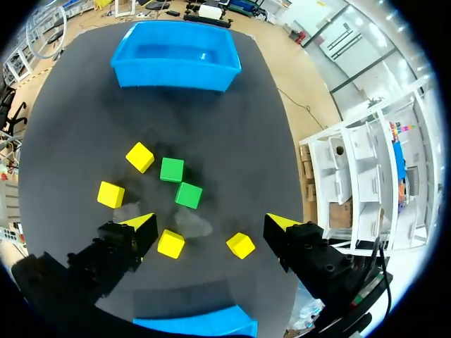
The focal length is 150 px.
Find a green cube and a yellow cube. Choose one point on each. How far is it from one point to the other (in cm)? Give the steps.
Green cube: at (188, 193), depth ~ 19.6 cm
Yellow cube: at (139, 156), depth ~ 18.4 cm
Offset across the image ~ 8.3 cm
Depth offset = 19.6 - 18.4 = 1.2 cm
Total distance = sqrt(offset across the image**2 + depth offset**2) = sqrt(8.3**2 + 1.2**2) = 8.4 cm
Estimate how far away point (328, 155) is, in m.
1.06
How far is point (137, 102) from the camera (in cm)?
22.6
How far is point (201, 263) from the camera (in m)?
0.20
